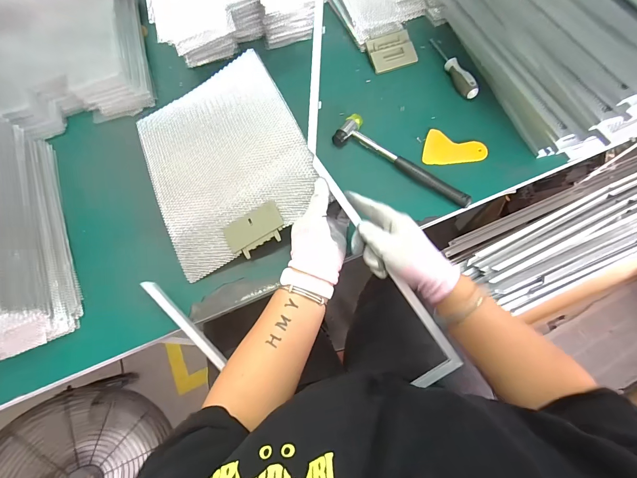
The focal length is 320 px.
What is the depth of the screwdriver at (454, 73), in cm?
58.7
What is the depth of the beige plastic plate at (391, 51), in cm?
60.7
